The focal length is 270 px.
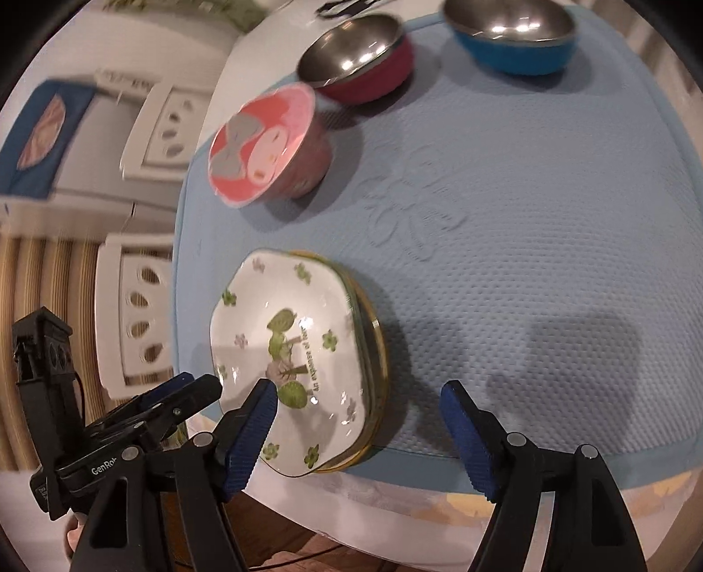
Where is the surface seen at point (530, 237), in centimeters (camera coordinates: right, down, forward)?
(11.2, -3.3, 14.4)

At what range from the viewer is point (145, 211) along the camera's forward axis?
79.3cm

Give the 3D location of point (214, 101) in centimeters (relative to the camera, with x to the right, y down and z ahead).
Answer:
(-31.7, -44.2, 47.6)

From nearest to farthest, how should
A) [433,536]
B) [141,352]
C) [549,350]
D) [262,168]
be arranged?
1. [549,350]
2. [433,536]
3. [262,168]
4. [141,352]

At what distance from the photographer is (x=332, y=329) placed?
6.77 inches

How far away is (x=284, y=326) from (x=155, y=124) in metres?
0.68

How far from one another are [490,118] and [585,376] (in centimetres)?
19.2

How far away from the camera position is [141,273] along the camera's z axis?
1.513 ft

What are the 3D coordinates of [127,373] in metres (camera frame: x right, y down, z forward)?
(-0.464, 0.165, 0.400)

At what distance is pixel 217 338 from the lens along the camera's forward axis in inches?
9.50

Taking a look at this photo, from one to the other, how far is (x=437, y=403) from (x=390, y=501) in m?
0.11

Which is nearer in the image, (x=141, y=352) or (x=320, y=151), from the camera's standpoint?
(x=320, y=151)

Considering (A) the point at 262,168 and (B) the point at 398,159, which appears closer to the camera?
(B) the point at 398,159

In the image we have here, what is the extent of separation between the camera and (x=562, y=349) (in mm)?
126

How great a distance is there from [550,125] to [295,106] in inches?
8.91

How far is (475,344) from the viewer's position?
15.7 cm

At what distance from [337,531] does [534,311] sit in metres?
0.28

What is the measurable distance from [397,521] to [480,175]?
286 millimetres

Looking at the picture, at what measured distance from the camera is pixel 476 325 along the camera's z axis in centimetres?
15.9

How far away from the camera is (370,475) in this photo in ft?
0.62

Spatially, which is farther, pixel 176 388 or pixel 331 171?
pixel 331 171

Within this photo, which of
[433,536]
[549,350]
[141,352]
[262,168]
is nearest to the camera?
[549,350]

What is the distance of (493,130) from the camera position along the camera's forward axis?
0.524 feet
